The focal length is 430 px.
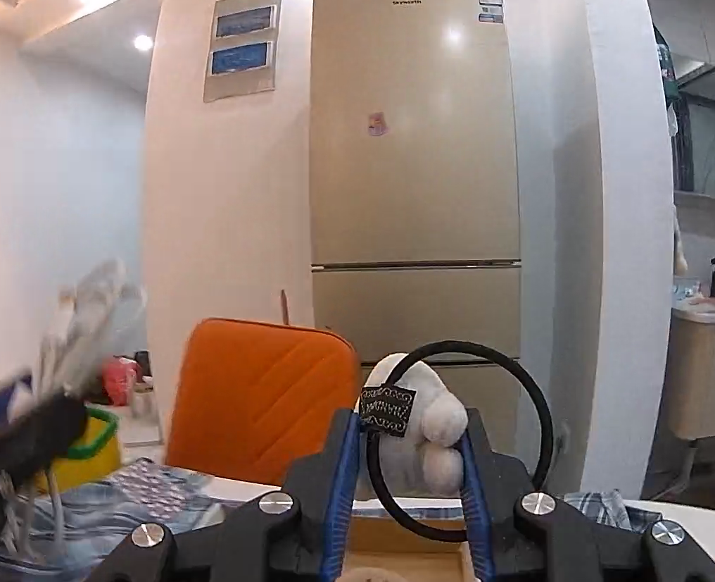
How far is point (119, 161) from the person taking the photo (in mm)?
2953

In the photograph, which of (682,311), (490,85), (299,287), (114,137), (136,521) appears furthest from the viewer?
(114,137)

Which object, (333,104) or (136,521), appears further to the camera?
(333,104)

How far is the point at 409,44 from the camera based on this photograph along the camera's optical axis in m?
0.977

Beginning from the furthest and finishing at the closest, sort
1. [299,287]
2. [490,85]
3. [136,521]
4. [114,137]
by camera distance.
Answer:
[114,137] → [299,287] → [490,85] → [136,521]

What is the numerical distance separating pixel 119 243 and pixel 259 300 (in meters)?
2.040

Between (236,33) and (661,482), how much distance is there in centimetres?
264.9

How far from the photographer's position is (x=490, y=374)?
40.60 inches

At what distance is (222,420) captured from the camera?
0.612 meters

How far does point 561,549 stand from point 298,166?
1.611 metres

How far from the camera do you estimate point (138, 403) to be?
238.6cm

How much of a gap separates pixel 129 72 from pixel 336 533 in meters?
3.541

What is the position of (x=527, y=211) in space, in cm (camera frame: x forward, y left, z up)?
(145.5, -60.6, 29.1)

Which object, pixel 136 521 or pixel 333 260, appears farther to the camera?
pixel 333 260

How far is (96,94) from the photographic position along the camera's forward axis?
8.641 ft

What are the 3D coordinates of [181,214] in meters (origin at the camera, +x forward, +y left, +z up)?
(1.667, 0.729, 0.316)

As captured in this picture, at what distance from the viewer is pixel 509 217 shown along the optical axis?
989 mm

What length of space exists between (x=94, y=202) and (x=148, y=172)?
1.540 m

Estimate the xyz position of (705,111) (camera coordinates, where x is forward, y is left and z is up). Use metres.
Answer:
(1.238, -1.404, 0.775)

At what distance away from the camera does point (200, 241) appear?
1.664 metres

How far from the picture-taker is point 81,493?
0.366 metres

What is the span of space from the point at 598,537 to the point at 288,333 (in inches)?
21.07
